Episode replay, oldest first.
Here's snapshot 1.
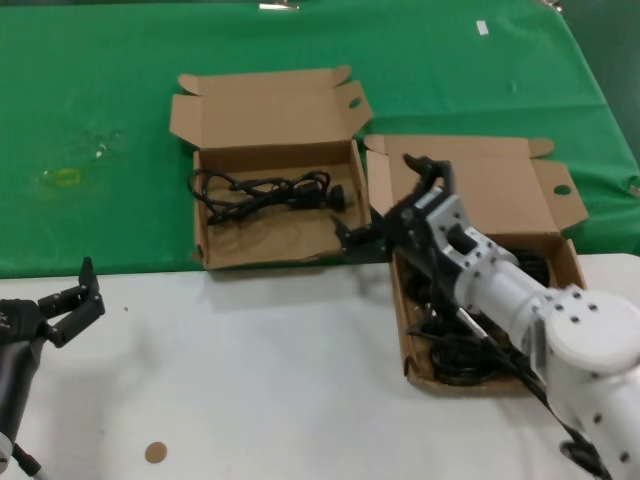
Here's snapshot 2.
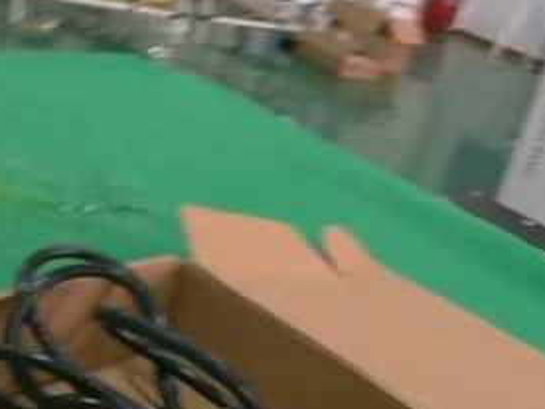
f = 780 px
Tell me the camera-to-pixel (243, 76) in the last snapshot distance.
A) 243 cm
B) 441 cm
B) 441 cm

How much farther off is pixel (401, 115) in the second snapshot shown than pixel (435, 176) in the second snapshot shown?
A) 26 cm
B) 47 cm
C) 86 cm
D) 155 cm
C) 86 cm

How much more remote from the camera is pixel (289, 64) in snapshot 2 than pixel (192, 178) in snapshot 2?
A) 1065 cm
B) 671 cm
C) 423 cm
C) 423 cm

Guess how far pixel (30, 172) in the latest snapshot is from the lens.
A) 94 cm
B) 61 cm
B) 61 cm

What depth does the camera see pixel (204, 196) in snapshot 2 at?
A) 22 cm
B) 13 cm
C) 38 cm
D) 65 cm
D) 65 cm

